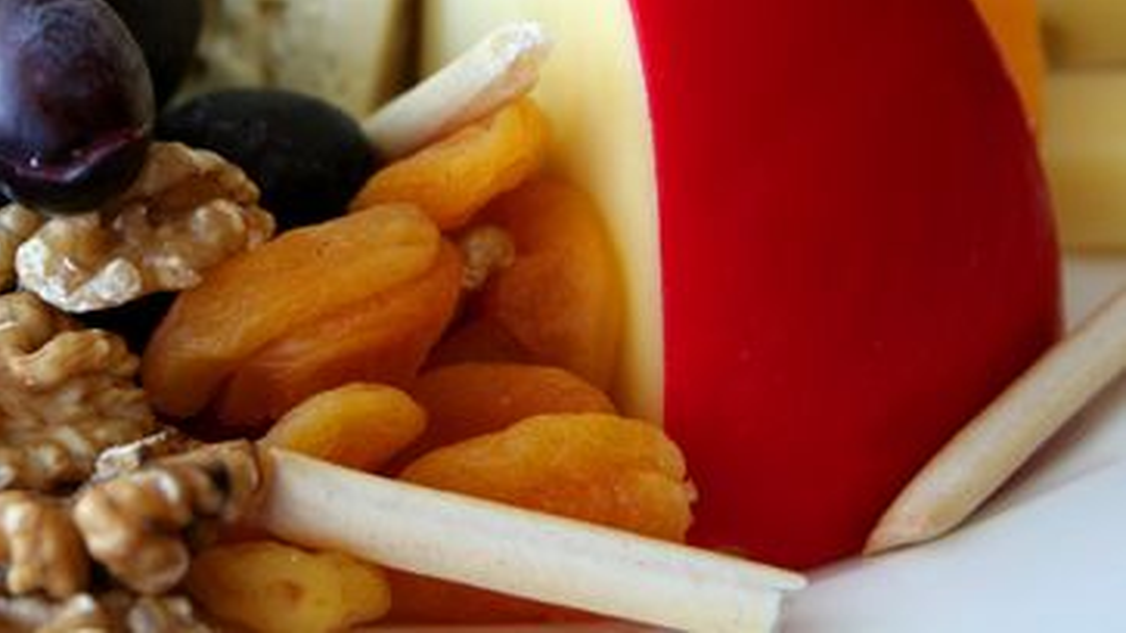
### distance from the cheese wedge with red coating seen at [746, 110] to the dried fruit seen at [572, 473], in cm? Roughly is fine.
~5 centimeters

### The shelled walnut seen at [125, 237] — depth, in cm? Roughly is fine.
~37 centimeters

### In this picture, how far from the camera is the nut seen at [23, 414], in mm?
~356 millimeters

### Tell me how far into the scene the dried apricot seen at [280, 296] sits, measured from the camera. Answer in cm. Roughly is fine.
~37 centimeters

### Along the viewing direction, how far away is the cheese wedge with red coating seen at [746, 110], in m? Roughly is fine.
~0.38 meters

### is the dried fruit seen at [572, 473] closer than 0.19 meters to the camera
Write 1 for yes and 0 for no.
0

